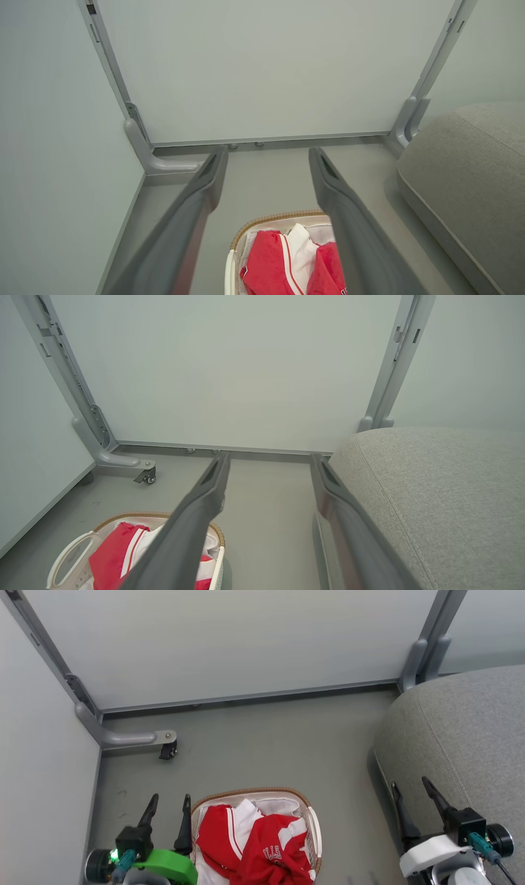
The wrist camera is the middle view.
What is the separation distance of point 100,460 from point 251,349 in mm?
642

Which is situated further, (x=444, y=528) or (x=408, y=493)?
(x=408, y=493)

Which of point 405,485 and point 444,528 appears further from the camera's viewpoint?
point 405,485

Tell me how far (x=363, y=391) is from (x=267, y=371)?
0.305m

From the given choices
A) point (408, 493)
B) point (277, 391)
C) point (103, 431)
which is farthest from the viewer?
point (103, 431)

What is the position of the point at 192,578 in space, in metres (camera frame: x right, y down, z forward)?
(-0.023, 0.045, 0.065)

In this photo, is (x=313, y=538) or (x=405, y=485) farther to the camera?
(x=313, y=538)

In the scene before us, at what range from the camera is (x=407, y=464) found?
0.303m

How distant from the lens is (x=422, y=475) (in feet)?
0.919

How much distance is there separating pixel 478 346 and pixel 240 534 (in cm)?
85.7

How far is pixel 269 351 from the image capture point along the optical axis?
582 mm

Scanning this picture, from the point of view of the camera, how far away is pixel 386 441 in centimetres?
36.2

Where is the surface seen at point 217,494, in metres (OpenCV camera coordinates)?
(-0.019, 0.022, 0.086)

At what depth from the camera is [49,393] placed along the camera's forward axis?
20.81 inches

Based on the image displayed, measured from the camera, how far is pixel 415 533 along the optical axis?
0.227 meters

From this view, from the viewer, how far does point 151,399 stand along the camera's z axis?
0.697m

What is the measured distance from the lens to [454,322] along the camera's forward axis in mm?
498

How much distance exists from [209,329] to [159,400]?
0.307 metres

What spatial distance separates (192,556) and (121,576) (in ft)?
1.477

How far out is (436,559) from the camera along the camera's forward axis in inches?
7.86

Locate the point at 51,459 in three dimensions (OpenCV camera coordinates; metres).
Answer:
(-0.606, 0.051, 0.550)

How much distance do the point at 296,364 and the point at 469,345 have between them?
0.481m

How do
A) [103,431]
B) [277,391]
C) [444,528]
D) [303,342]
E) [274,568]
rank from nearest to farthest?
1. [444,528]
2. [274,568]
3. [303,342]
4. [277,391]
5. [103,431]
